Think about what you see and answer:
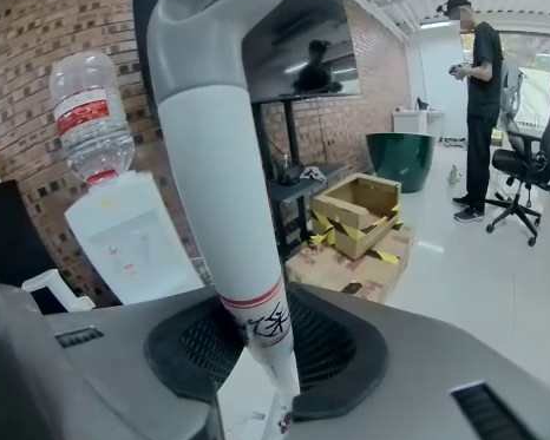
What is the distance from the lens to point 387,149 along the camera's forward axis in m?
1.505

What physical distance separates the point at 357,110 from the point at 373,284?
199.8 centimetres

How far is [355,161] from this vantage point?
204.7 cm

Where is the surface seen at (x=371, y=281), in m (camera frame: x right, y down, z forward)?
(0.396, 0.266, 0.696)

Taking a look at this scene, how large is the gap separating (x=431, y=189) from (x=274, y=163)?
6.562ft

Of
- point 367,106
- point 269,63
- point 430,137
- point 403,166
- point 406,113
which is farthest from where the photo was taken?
point 406,113

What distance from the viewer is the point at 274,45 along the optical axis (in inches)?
22.08

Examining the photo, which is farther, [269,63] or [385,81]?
[385,81]

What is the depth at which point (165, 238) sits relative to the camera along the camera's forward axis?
0.594 metres

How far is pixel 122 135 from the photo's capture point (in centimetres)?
47.3

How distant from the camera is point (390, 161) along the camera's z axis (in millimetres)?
1576

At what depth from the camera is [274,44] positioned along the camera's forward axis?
21.97 inches

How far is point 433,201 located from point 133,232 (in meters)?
2.365

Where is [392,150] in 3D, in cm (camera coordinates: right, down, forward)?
(116.1, -64.2, 147.7)

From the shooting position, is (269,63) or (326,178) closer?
(269,63)

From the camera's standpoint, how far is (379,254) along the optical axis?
2.619 feet

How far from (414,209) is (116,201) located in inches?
83.85
